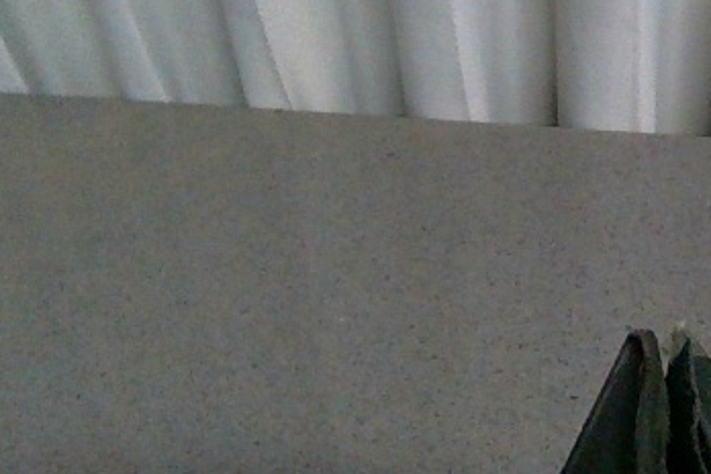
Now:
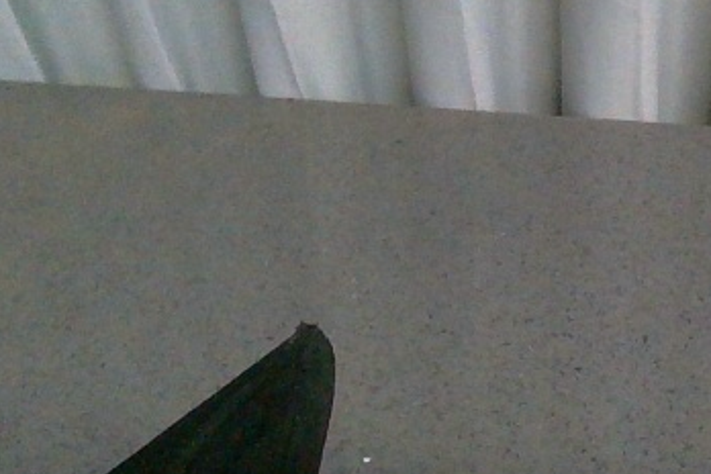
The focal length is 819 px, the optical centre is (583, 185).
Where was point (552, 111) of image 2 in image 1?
[548, 120]
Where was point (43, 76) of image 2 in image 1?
[26, 87]
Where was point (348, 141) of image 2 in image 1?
[338, 154]
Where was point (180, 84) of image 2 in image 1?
[167, 95]
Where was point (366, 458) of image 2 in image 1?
out of view
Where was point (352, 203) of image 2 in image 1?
[341, 219]
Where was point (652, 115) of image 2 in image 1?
[650, 124]
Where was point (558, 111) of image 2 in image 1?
[554, 120]
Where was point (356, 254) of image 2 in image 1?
[345, 274]
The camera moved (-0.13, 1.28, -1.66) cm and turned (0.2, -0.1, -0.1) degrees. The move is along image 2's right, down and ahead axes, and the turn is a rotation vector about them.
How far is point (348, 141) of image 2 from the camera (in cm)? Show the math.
Same point in image 1: (338, 154)
Lens distortion: small
With the camera's turn undone = (338, 154) rotated by (-0.2, 0.1, 0.1) degrees = (340, 156)
Parallax in y = 156 − 141 = 15 px
Pixels from centre = 156 − 185 = -29 px
Depth = (focal length × move down − pixels from centre × move ahead) / parallax = (819 × 1.28 − (-29) × (-1.66)) / 15 = (1048.32 − 48.14) / 15 = 1000.18 / 15 = 66.7 cm
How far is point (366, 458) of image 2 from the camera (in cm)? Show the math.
Same point in image 1: out of view, so can't triangulate
Depth ≈ 37.6 cm
